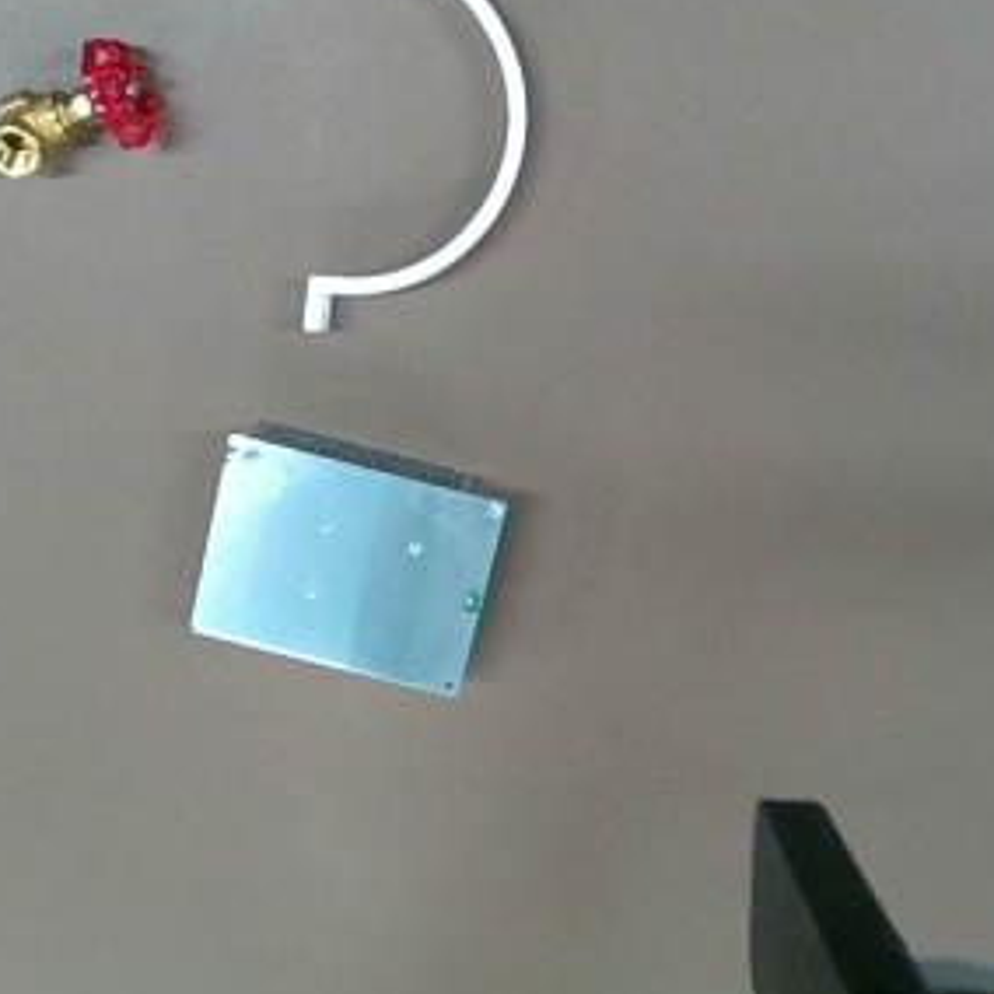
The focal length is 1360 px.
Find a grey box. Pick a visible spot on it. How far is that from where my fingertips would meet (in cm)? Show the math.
Where the fingertips would meet: at (353, 874), depth ≈ 16.4 cm
Grey box: at (351, 554), depth ≈ 62.6 cm
Ahead = object depth − fingertip depth = 62.6 − 16.4 = 46.2 cm
Right of the fingertips ≈ -2.9 cm
Down from the fingertips ≈ 2.7 cm
Total distance = √(ahead² + right² + down²) = √(46.2² + (-2.9)² + 2.7²) = 46.4 cm
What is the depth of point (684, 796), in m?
0.674
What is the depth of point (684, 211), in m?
0.625
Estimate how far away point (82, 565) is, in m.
0.675
